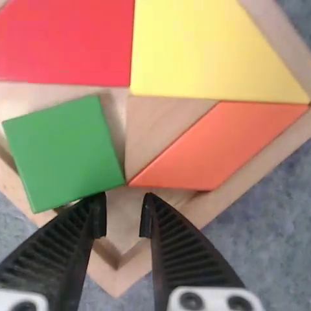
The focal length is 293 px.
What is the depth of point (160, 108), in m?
0.122
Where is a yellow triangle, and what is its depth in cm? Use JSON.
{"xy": [205, 52], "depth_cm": 11.8}
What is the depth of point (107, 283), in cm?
13.6
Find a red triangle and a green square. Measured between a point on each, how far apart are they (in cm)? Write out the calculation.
Red triangle: at (54, 38), depth ≈ 11.6 cm
Green square: at (64, 152), depth ≈ 11.9 cm
Difference in the image plane ≈ 4.5 cm
Depth difference = 11.9 - 11.6 = 0.3 cm
Total distance = sqrt(difference in the image plane^2 + depth difference^2) = sqrt(4.5^2 + 0.3^2) = 4.5 cm
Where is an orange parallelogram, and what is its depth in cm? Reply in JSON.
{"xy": [219, 146], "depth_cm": 12.4}
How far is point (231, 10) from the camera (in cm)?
11.5
